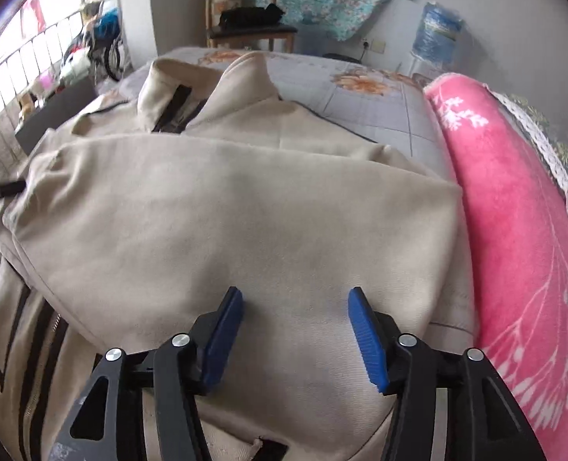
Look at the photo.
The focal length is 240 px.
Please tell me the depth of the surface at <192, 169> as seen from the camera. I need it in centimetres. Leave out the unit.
16.1
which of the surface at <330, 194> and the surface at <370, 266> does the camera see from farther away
surface at <330, 194>
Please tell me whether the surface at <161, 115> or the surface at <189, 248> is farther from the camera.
surface at <161, 115>
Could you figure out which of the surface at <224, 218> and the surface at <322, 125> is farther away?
surface at <322, 125>
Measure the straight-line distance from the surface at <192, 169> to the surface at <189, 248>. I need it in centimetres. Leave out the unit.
6.3
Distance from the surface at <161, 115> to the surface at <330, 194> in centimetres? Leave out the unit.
21.0
